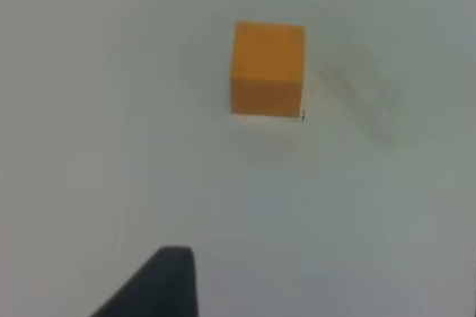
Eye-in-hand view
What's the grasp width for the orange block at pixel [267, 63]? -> About 4.0 cm.
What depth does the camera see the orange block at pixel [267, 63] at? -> The depth is 38.1 cm.
